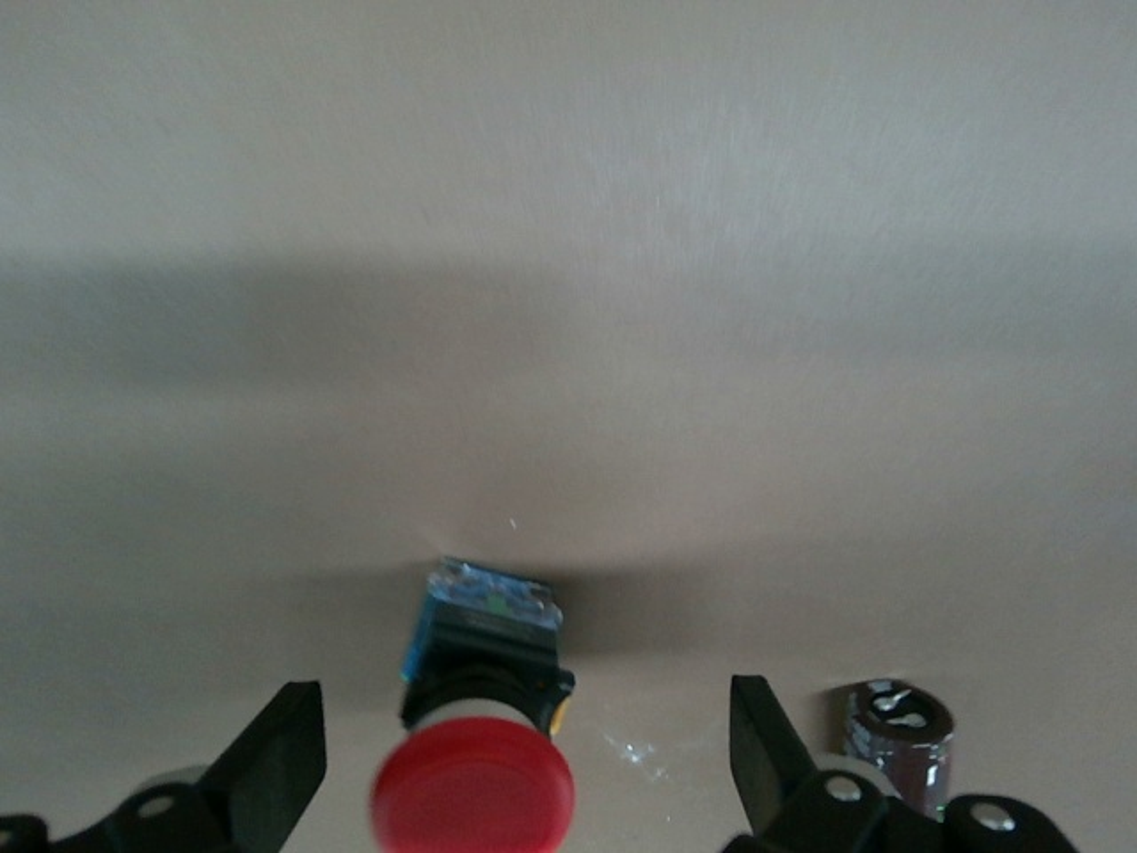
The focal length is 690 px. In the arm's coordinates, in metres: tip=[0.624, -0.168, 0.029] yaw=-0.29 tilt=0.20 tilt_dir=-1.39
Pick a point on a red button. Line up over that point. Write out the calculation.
Red button: pixel (475, 797)
Going straight down, the gripper lands at: (530, 694)
Gap right in the image ≈ -0.012 m
Gap up in the image ≈ 0.008 m (measured parallel to the ground, though from here the point appears below the landing spot)
Image right, in the arm's axes = (cos(yaw), sin(yaw)) = (cos(-0.29), sin(-0.29)) = (0.958, -0.286)
Image up, in the arm's axes = (-sin(yaw), cos(yaw)) = (0.286, 0.958)
Move = gap right · image right + gap up · image up = -0.012 · (0.958, -0.286) + 0.008 · (0.286, 0.958) = (-0.009, 0.011) m
Target = tip + move = (0.624, -0.168) + (-0.009, 0.011) = (0.615, -0.157) m
Distance to move = √((-0.009)² + 0.011²) = 0.014 m
Lined up before the move (within 0.02 m)? 0.014 < 0.02, so yes
